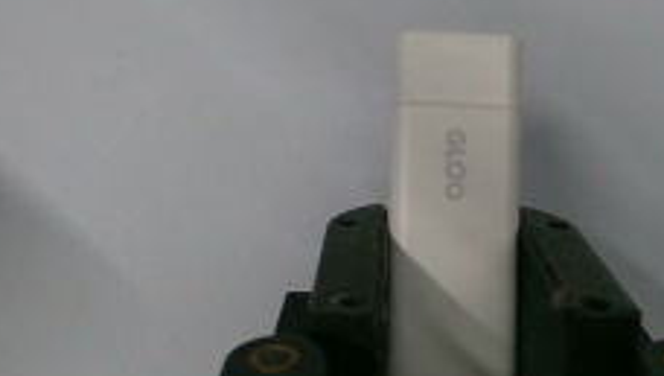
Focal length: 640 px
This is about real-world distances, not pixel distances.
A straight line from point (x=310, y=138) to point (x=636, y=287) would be 7.5 cm long.
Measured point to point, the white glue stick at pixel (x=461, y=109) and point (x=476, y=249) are 2.0 cm apart.
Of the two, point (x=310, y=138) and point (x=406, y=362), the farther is point (x=310, y=138).
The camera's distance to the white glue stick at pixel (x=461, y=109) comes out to 8.9 cm.
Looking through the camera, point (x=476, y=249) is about 8.6 cm away.
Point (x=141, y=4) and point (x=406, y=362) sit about 10.4 cm from each other.
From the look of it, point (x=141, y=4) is 14.7 cm from the camera.
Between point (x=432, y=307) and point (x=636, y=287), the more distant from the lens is point (x=636, y=287).
